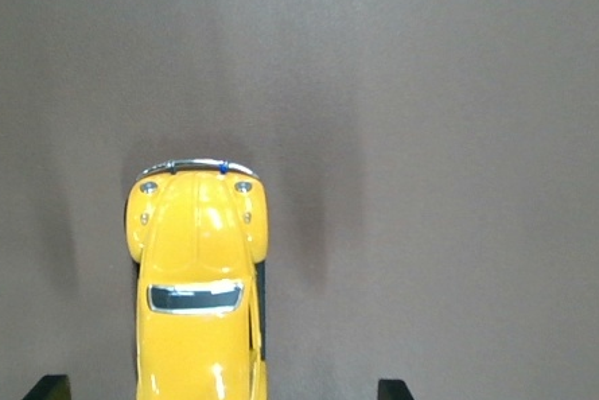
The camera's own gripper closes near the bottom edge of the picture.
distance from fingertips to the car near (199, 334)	2.0 centimeters
